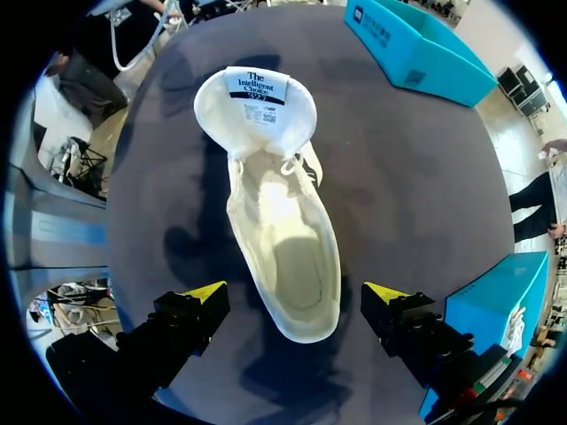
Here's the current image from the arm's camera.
1. i need the depth for the surface at x=280, y=106
4.0 inches, roughly.
2. i need the depth for the white tongue at pixel x=255, y=106
Maybe 4.2 inches.
3. How much distance separates the camera from the surface at x=160, y=98?
11.0 inches or so.
4. depth of the surface at x=209, y=153 relative to the surface at x=165, y=298, how much more
The surface at x=209, y=153 is farther by 7.4 inches.
5. Is the surface at x=333, y=149 more than 5 inches from where the picture was taken?
Yes
